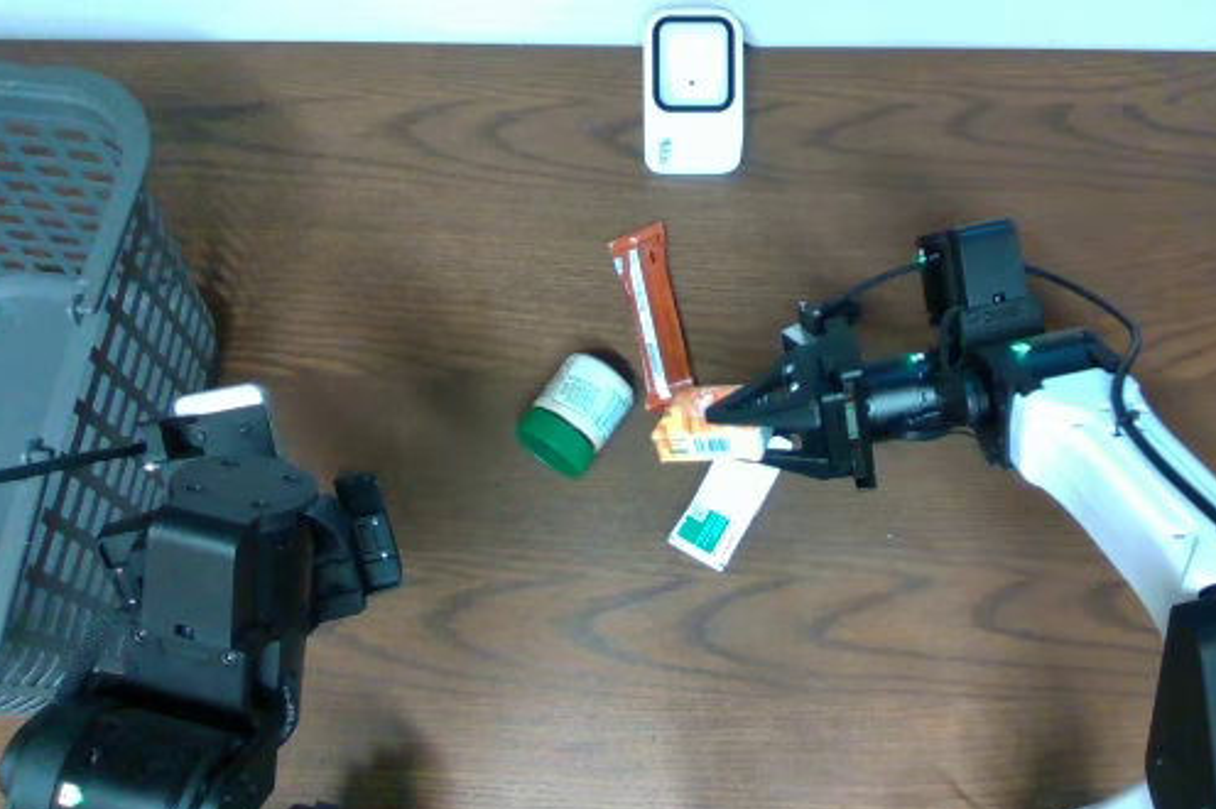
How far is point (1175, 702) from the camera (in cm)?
47.0
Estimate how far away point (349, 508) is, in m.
0.59
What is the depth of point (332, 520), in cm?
56.3
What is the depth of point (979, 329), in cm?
67.8
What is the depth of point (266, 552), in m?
0.45
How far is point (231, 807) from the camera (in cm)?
42.4
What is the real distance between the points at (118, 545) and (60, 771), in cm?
18.2
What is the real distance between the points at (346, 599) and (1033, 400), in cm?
37.6
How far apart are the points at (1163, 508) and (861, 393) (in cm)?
21.6
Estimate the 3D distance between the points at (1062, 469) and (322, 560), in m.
0.39
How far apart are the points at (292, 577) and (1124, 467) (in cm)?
38.6
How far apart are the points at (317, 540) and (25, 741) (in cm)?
17.2
